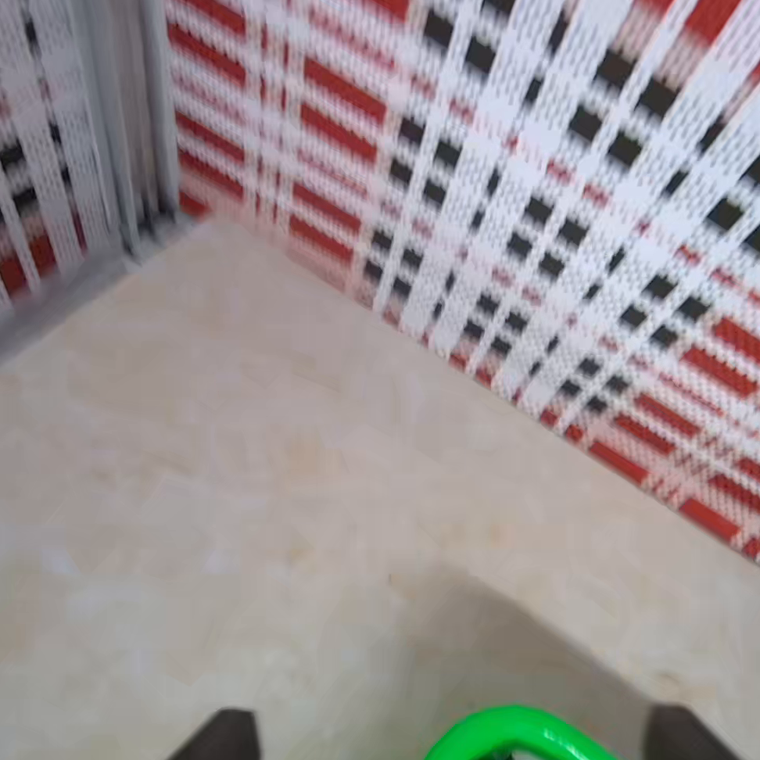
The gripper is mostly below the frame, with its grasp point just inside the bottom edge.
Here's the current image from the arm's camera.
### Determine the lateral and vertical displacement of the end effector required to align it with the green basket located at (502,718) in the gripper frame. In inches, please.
right 1.2 in / down 6.5 in

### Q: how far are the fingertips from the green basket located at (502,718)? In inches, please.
8.2 in

